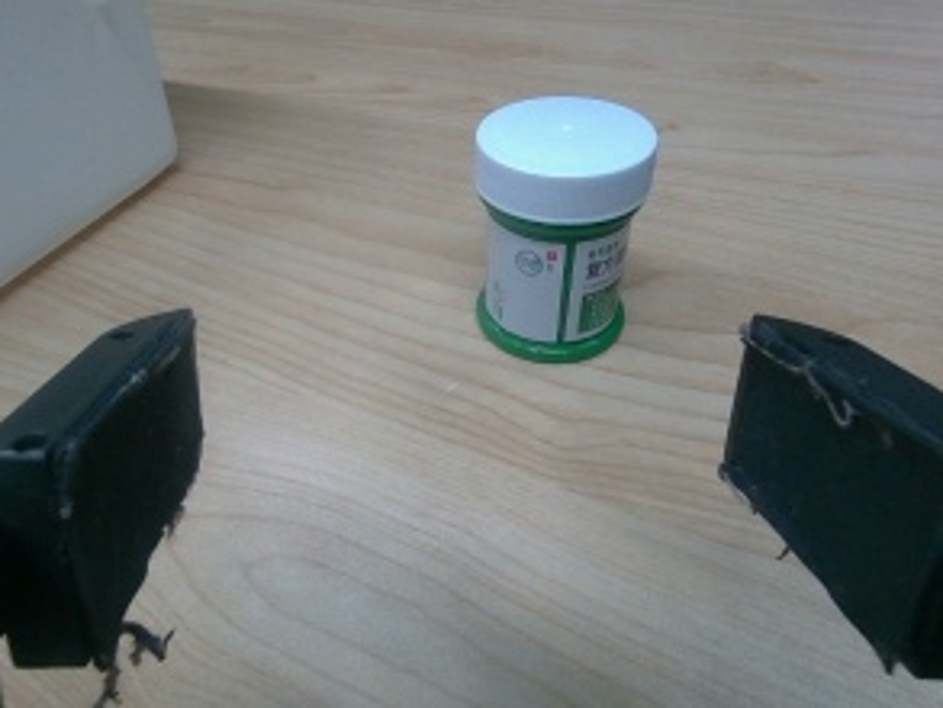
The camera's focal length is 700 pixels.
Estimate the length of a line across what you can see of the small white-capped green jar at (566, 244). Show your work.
True span ≈ 6.4 cm
Opposite edges: (566, 98), (566, 362)
Span in the image = 362 − 98 = 264 px
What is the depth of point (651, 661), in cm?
12.0
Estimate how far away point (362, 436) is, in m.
0.164
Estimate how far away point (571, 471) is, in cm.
15.2
